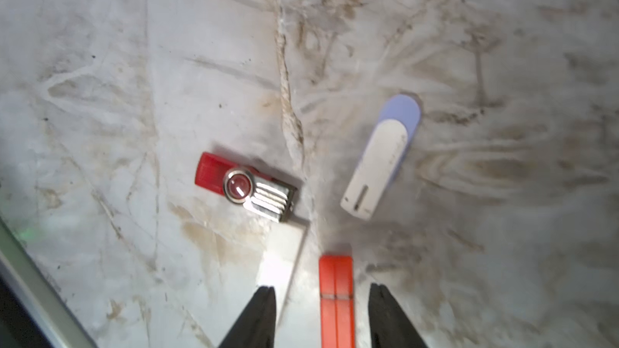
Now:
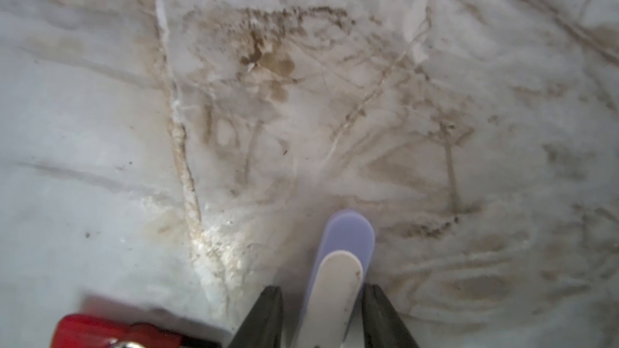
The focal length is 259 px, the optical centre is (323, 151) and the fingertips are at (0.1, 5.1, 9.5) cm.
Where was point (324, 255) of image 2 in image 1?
[380, 121]
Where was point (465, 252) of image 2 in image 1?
[489, 138]
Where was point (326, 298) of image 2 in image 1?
[377, 152]
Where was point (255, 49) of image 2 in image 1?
out of view
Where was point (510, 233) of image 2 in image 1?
[530, 126]
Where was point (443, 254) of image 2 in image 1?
[470, 138]
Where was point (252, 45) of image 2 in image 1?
out of view
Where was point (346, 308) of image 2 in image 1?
[391, 161]
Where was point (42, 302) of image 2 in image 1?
[190, 147]
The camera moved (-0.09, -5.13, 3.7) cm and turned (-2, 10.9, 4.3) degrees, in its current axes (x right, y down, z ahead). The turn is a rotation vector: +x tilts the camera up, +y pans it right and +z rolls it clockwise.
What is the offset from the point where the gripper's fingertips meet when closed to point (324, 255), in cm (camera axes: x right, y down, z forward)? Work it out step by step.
Match in image 1: (380, 121)
Lens distortion: small
Without the rotation = (380, 121) rotated by (2, -10.9, -4.3) degrees = (327, 110)
Disparity in y = 110 - 255 = -145 px
Pixels from centre = 110 - 151 = -41 px
Depth = (focal length * move down - pixels from centre * move ahead) / disparity = (259 * (-5.13) - (-41) * 3.7) / (-145) = (-1328.67 - (-151.7)) / (-145) = -1176.97 / (-145) = 8.1 cm
Right of the camera: about 0.0 cm
Down from the camera: about 3.0 cm
From the fingertips = (right, down, depth) - fingertips = (0.0, 3.0, 8.1) - (0.1, 5.1, 9.5) = (-0.1, -2.1, -1.4) cm
Between the fingers? no
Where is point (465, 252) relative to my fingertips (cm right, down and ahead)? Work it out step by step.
Match in image 1: (489, 138)
Lens distortion: small
Without the rotation = (489, 138) rotated by (2, -10.9, -4.3) degrees = (425, 121)
Disparity in y = 121 - 252 = -131 px
Pixels from centre = 121 - 151 = -30 px
Depth = (focal length * move down - pixels from centre * move ahead) / disparity = (259 * (-5.13) - (-30) * 3.7) / (-131) = (-1328.67 - (-111)) / (-131) = -1217.67 / (-131) = 9.3 cm
Right of the camera: about 5.1 cm
Down from the camera: about 3.4 cm
From the fingertips = (right, down, depth) - fingertips = (5.1, 3.4, 9.3) - (0.1, 5.1, 9.5) = (5.0, -1.7, -0.2) cm
Between the fingers? no
